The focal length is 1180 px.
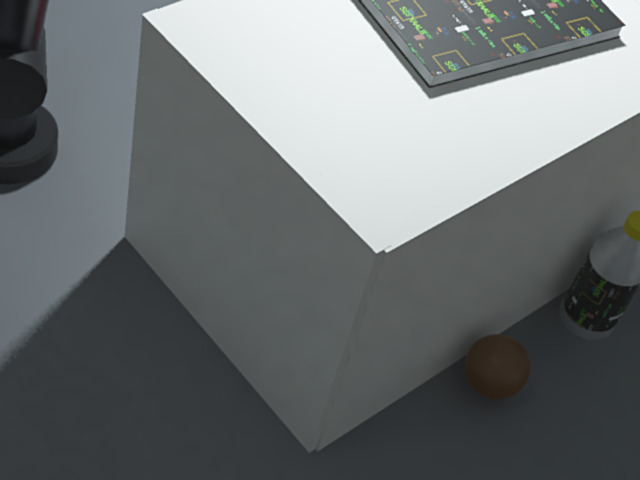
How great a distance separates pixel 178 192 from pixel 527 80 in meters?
0.343

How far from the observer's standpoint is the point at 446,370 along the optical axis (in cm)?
122.8

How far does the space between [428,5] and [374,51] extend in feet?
0.255

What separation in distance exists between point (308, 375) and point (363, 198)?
209 millimetres

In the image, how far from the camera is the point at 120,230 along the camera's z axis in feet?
4.170

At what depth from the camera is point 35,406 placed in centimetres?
111.5

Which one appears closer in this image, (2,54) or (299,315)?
(299,315)

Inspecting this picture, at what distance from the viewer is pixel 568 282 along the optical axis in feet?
4.310

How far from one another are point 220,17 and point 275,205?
0.187 m

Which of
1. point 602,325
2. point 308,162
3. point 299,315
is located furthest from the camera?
point 602,325

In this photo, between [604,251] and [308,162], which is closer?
[308,162]

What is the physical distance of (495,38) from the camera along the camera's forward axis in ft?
3.547

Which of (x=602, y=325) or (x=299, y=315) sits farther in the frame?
(x=602, y=325)

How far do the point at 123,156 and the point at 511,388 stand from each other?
509 mm

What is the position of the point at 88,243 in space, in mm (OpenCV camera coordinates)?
(-246, 4, 1252)

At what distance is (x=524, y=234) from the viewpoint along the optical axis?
109.8 cm

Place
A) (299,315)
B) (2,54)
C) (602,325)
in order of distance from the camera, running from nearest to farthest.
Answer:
1. (299,315)
2. (2,54)
3. (602,325)

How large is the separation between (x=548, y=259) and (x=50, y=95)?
1.997ft

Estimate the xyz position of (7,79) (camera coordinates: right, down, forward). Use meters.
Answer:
(-0.312, -0.160, 1.178)

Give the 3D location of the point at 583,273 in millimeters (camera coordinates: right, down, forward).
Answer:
(279, 35, 1247)

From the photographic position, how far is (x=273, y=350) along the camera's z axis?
1106mm

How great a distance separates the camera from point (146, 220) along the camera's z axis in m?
1.207

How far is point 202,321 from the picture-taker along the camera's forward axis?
1.202 m
